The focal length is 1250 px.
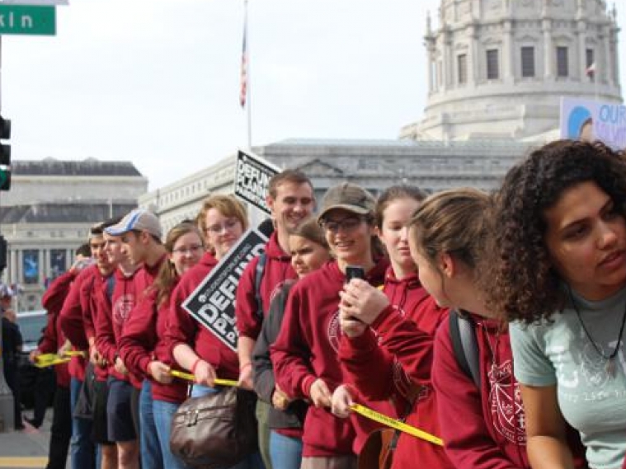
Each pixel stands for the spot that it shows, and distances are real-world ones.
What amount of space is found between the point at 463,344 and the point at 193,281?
11.1ft

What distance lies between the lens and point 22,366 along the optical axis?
14886mm

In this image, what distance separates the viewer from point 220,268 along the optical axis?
5.99 meters

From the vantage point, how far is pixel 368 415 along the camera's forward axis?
13.2ft

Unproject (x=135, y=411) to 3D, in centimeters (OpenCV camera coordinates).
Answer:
(-96, 96, 670)

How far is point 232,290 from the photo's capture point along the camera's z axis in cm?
591

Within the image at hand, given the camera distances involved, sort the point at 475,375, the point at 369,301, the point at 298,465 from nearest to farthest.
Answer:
the point at 475,375 → the point at 369,301 → the point at 298,465

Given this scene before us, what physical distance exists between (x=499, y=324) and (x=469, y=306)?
0.28 feet

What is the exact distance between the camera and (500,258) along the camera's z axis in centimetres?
247

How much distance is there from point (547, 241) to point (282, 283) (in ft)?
8.84

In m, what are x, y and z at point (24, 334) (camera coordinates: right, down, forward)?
(-3.97, 1.37, 17.09)

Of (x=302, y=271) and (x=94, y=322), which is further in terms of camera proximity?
(x=94, y=322)

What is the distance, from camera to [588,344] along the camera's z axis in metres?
2.41

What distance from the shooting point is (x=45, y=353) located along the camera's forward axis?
972cm

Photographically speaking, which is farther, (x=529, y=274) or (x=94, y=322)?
(x=94, y=322)

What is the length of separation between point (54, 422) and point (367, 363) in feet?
17.3

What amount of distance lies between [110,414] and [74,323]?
128 cm

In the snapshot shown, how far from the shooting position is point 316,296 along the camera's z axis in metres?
4.48

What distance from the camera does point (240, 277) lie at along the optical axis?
18.8 feet

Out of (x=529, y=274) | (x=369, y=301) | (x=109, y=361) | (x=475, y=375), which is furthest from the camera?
(x=109, y=361)

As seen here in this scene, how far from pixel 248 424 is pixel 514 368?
295 cm

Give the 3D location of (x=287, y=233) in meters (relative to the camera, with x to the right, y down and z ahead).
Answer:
(-0.11, 0.00, 5.28)

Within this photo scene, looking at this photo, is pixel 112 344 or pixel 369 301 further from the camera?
pixel 112 344
